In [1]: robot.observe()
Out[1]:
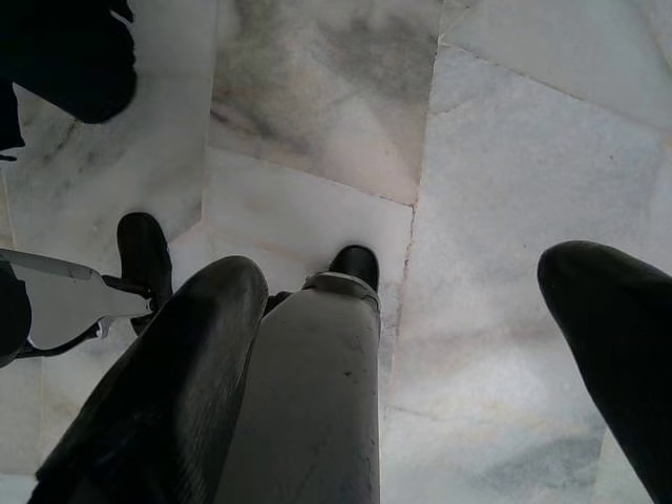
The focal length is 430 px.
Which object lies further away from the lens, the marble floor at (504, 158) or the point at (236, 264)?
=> The marble floor at (504, 158).
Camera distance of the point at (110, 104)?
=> 22.2 inches.
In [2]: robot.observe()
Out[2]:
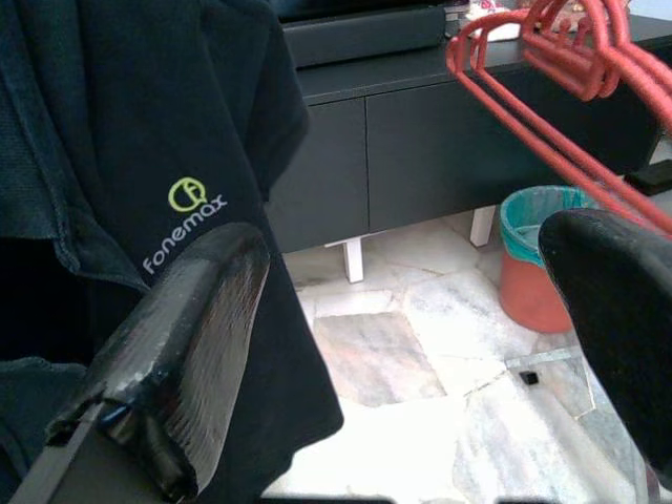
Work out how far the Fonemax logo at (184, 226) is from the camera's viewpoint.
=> 10.8 inches.
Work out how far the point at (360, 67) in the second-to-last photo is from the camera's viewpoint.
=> 22.5 inches.
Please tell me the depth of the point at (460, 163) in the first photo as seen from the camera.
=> 22.7 inches.
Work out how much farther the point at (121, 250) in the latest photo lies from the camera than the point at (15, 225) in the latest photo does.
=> 2.7 inches.
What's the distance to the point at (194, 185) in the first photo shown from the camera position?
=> 23.8 inches.
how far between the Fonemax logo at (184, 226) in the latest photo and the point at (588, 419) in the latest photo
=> 33.7 inches.
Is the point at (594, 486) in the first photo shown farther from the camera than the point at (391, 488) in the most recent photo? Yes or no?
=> No.
